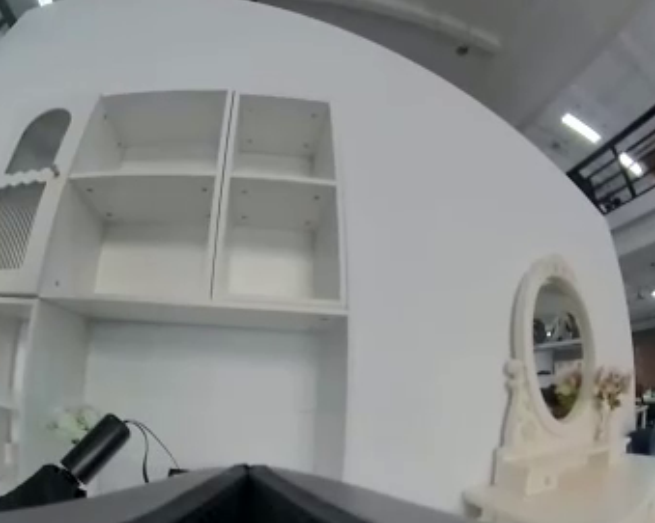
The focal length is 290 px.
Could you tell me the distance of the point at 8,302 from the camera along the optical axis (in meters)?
0.399

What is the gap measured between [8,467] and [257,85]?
5.290ft

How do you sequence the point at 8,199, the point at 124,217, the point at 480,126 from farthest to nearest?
the point at 480,126, the point at 124,217, the point at 8,199

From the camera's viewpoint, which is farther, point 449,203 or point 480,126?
point 480,126

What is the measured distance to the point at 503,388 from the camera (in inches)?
37.35

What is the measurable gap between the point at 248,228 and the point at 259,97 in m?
0.385

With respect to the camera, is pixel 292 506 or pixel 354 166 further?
pixel 354 166

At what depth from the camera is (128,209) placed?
0.716 meters

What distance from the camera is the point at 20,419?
0.319 metres

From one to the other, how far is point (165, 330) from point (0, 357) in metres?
0.525

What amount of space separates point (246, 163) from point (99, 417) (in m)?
0.882

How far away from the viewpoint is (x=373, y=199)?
3.425 ft

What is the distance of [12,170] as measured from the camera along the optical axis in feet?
1.664

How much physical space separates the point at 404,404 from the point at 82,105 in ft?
4.286

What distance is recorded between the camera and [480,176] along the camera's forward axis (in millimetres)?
1287

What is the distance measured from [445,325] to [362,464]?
0.514 m

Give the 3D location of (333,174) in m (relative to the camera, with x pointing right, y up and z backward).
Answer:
(0.018, 0.222, -0.759)

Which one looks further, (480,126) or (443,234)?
(480,126)

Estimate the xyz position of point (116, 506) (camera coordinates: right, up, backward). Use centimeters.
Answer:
(-5.6, -6.7, -4.8)

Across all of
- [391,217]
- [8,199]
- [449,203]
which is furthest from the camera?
[449,203]

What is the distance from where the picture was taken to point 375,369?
0.825 meters

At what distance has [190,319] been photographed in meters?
0.652

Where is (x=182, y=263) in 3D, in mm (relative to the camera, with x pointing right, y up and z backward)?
(-417, 6, -779)
